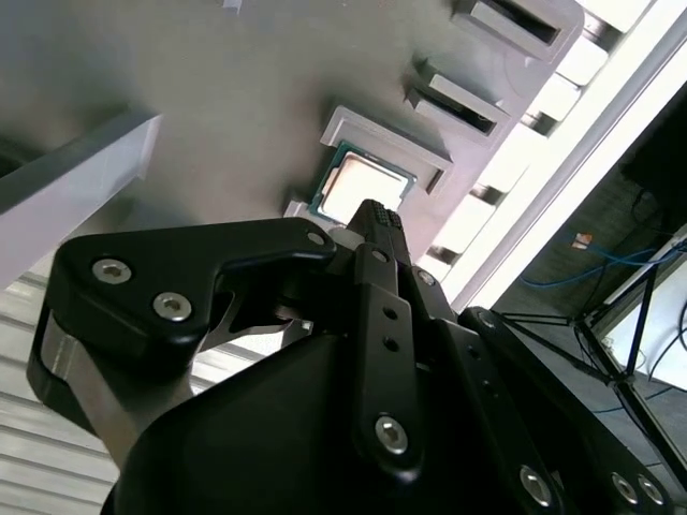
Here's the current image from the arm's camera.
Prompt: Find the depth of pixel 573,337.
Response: ~51.5 in

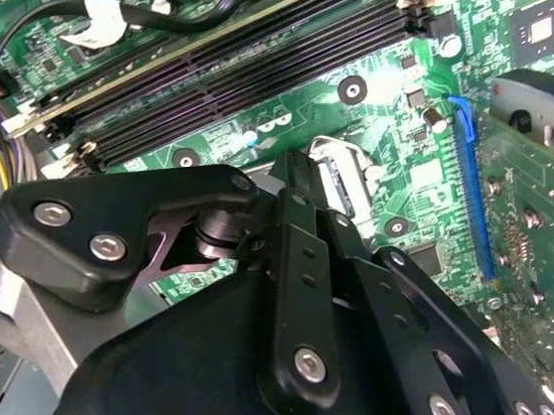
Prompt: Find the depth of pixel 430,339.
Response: ~4.0 in

